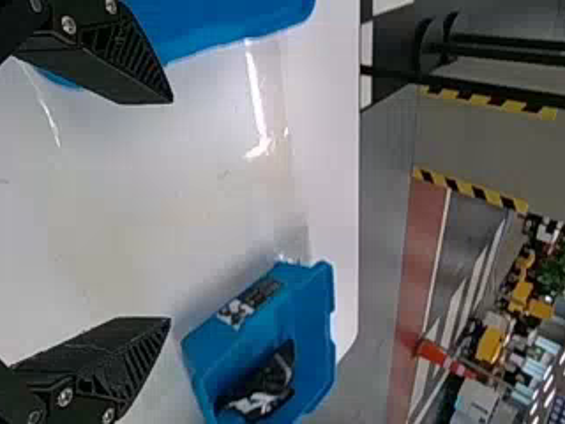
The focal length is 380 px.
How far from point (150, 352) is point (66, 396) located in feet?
0.150

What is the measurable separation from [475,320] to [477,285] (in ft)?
5.240

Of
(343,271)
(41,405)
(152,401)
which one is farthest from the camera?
(343,271)

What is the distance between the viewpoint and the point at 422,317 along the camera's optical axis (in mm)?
4509

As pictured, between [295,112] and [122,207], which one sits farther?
[295,112]

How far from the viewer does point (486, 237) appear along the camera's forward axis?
5599mm

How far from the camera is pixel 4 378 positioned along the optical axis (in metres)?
0.106

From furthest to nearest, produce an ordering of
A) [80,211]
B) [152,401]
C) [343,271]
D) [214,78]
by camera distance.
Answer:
[343,271], [152,401], [214,78], [80,211]

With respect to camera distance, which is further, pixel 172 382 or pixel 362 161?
pixel 362 161

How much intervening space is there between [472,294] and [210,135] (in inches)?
275.59

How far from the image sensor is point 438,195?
341.9 cm

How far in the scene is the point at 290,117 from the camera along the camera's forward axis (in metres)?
0.477

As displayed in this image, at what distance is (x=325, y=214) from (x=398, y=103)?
1875mm

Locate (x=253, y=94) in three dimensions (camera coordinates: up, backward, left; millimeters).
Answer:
(129, -423, 31)

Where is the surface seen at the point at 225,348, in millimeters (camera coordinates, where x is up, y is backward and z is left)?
(-151, -427, 63)

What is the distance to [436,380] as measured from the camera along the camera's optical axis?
6.629 meters

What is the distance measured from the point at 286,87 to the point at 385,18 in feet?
5.604

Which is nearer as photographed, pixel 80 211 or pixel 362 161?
pixel 80 211

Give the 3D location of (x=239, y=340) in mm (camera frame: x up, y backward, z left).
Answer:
(-144, -434, 48)

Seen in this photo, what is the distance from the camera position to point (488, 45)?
2.318m

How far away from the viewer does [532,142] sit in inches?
81.30

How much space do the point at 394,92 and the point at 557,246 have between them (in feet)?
29.553

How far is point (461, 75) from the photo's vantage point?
232.0 cm
